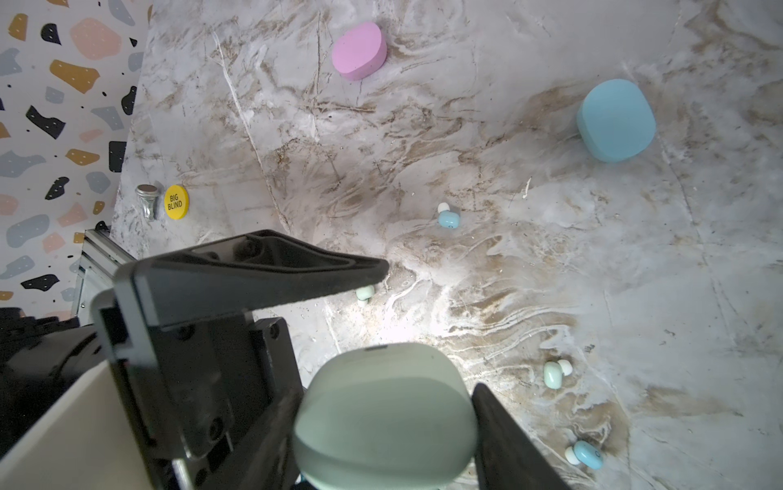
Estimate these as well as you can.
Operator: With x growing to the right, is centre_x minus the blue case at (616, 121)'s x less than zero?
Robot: Yes
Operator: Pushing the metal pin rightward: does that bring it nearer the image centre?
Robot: Yes
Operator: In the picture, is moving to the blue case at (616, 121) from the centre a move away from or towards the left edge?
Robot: Away from
